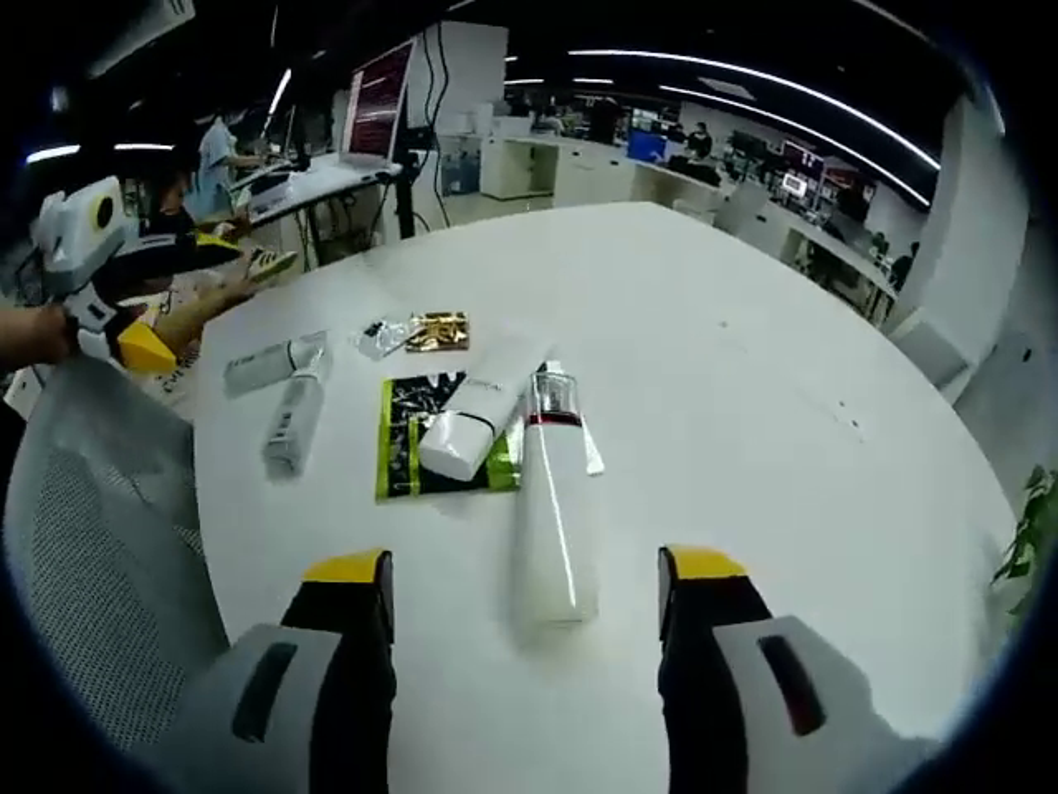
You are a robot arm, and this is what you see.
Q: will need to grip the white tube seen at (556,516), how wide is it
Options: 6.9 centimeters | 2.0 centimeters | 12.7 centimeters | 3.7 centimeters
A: 3.7 centimeters
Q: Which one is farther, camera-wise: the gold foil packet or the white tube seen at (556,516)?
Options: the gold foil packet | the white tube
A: the gold foil packet
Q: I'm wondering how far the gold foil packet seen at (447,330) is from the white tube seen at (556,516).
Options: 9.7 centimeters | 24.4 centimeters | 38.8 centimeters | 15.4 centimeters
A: 24.4 centimeters
